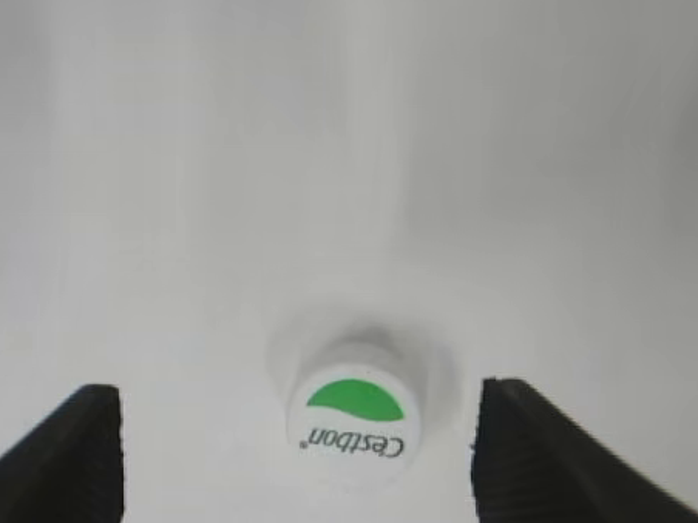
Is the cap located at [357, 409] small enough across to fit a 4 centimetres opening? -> yes
